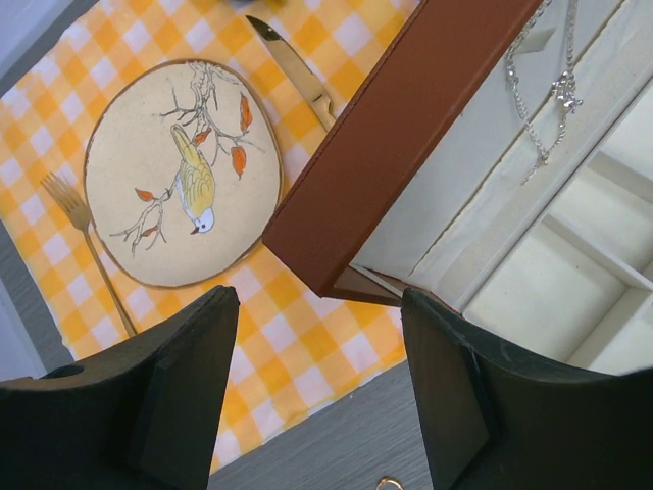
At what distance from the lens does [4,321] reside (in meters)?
0.43

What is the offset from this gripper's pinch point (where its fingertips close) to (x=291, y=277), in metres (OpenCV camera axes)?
(-0.027, 0.007, 0.190)

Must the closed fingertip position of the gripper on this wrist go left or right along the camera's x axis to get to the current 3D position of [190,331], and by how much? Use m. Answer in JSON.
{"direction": "left", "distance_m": 0.031}

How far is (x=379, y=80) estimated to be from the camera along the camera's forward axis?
10.6 cm

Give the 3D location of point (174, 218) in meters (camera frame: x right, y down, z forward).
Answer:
(-0.138, -0.026, 0.363)

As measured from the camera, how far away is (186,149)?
0.36 m

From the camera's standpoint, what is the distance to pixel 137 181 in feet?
1.23

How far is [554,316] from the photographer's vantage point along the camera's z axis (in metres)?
0.28

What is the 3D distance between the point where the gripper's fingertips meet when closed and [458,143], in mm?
81

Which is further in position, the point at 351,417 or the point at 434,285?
the point at 351,417

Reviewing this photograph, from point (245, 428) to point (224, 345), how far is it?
25.0 centimetres

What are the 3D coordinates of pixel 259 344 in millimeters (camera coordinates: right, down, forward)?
(-58, 84, 345)

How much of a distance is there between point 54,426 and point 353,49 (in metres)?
0.34

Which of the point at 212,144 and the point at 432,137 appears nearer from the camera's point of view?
the point at 432,137

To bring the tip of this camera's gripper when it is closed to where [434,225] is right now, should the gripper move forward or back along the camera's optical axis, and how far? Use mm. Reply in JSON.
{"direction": "forward", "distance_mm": 44}

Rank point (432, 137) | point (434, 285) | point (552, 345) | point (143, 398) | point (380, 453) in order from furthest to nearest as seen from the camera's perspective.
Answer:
1. point (380, 453)
2. point (552, 345)
3. point (434, 285)
4. point (432, 137)
5. point (143, 398)

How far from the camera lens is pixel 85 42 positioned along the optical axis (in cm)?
40.4

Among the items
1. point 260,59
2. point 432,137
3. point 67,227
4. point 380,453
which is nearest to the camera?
point 432,137

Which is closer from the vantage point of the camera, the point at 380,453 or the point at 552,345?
the point at 552,345

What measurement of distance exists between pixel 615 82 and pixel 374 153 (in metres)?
0.21

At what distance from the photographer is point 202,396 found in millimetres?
106

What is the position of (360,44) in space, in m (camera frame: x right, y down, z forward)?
(0.027, -0.165, 0.325)

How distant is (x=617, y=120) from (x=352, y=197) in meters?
0.20

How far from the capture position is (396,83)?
10.4 cm

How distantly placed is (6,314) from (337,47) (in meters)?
0.44

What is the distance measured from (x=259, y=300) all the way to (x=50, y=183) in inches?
10.16

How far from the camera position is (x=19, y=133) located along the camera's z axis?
42.5 centimetres
